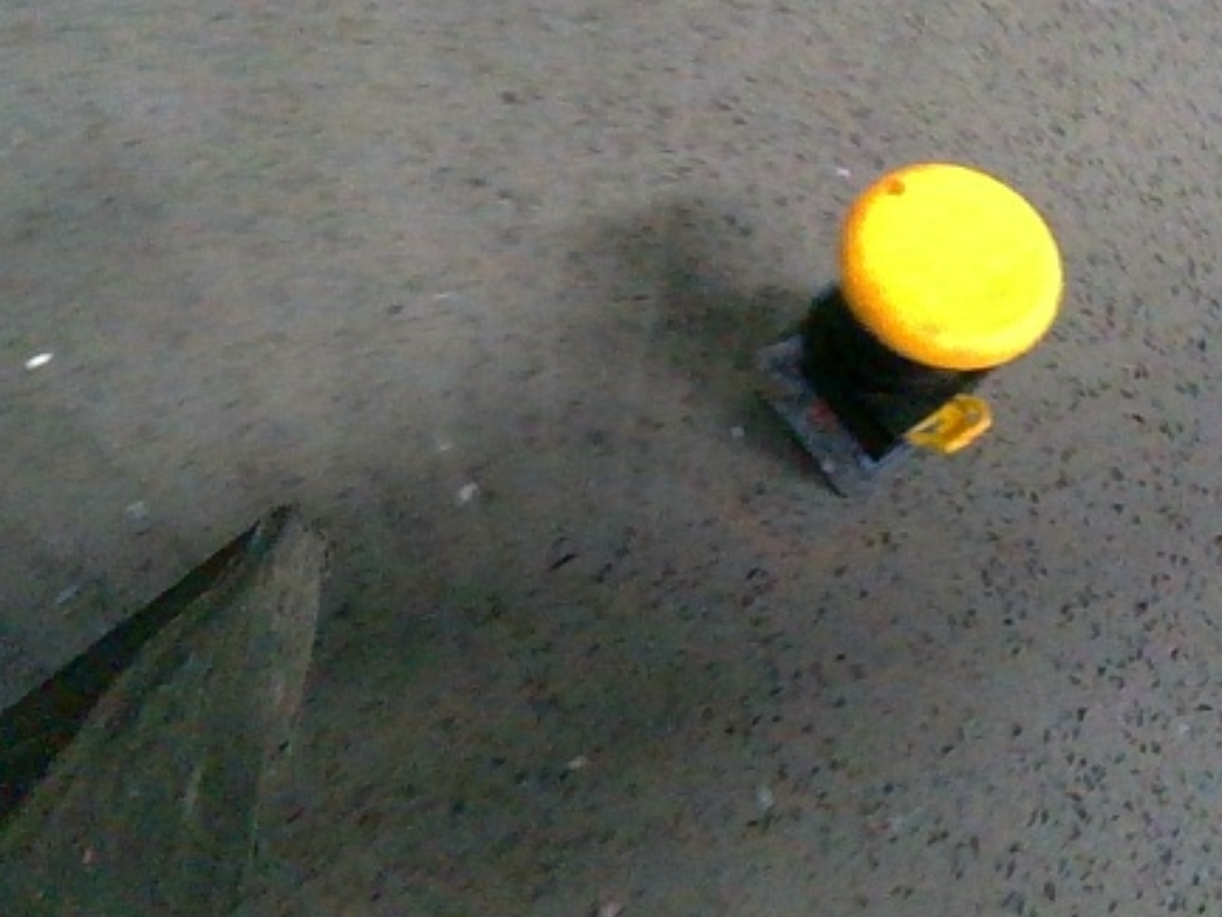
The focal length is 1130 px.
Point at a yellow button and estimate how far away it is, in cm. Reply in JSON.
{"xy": [951, 261], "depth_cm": 17.5}
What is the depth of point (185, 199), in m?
0.248
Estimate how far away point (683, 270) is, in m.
0.250
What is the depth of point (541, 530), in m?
0.219
